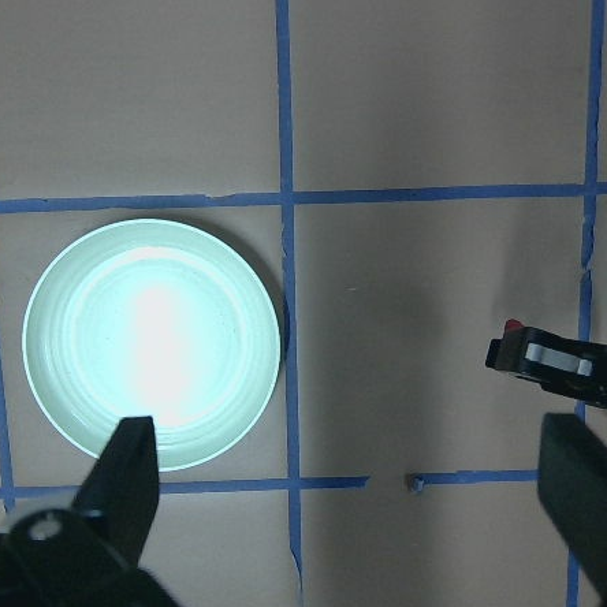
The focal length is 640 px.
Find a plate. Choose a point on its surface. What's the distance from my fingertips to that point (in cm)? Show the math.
Where the fingertips would meet: pixel (347, 435), depth ≈ 15.9 cm
Plate: pixel (151, 320), depth ≈ 50.2 cm
Ahead = object depth − fingertip depth = 50.2 − 15.9 = 34.3 cm
Right of the fingertips ≈ -12.9 cm
Down from the fingertips ≈ -0.7 cm
Distance = √(ahead² + right² + down²) = √(34.3² + (-12.9)² + (-0.7)²) = 36.7 cm
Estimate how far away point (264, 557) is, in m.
0.541
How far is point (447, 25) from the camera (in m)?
0.480
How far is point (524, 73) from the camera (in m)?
0.486
